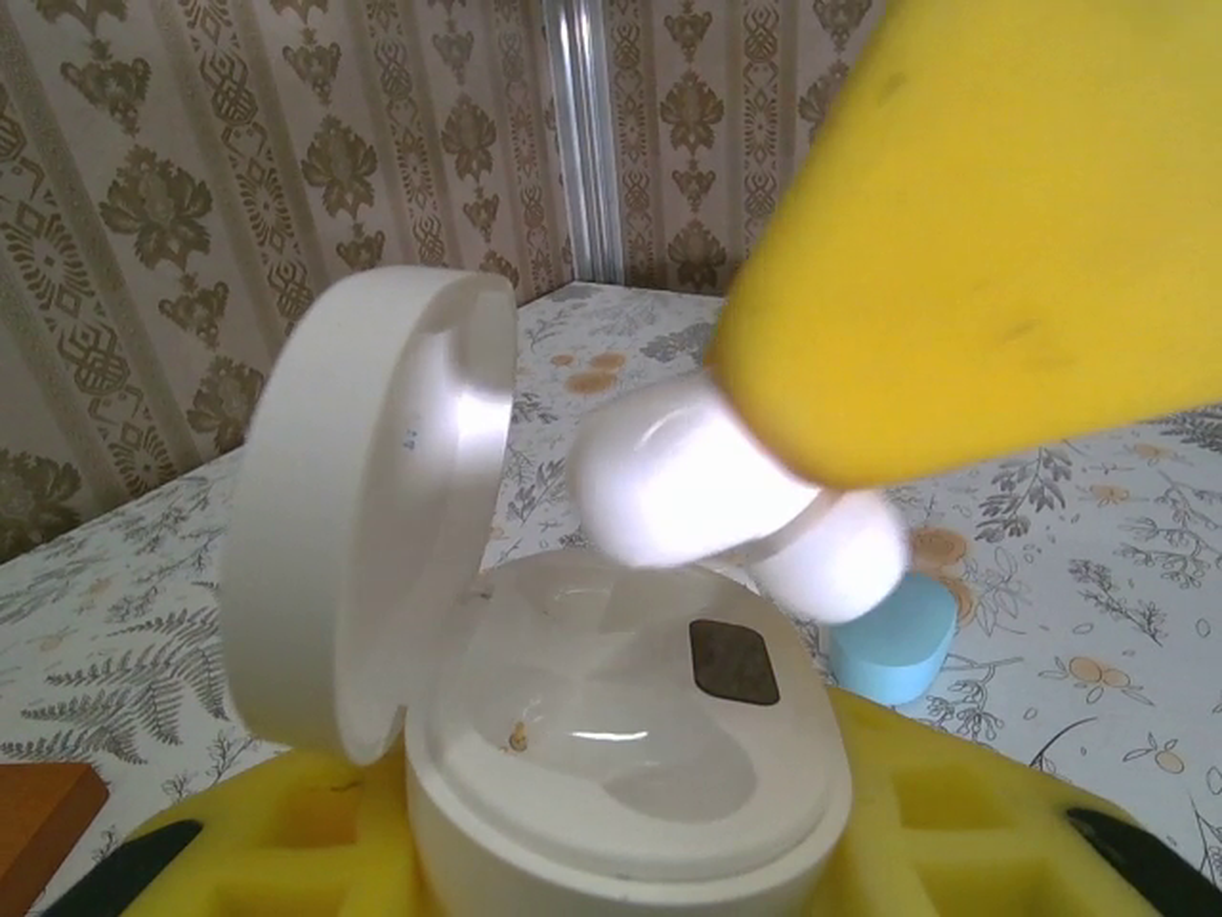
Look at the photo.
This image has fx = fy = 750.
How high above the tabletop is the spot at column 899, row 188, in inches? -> 8.6 in
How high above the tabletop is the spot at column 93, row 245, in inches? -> 5.8 in
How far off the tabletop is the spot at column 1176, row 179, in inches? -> 8.6 in
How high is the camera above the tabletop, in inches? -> 8.9 in
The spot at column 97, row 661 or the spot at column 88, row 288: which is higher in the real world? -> The spot at column 88, row 288
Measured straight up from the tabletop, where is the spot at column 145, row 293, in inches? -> 4.4 in
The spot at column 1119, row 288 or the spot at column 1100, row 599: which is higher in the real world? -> The spot at column 1119, row 288
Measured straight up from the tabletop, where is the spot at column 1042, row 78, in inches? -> 8.8 in
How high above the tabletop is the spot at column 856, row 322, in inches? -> 8.3 in
